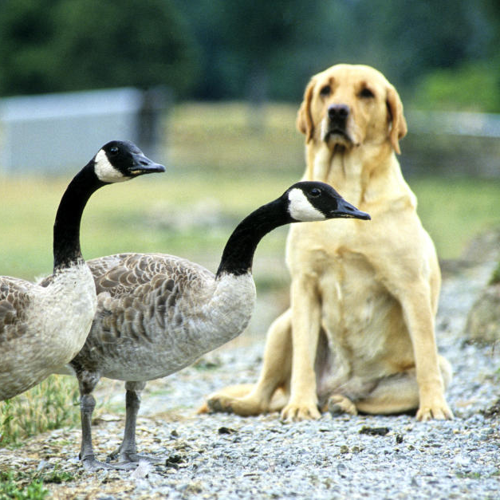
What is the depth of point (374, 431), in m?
13.055
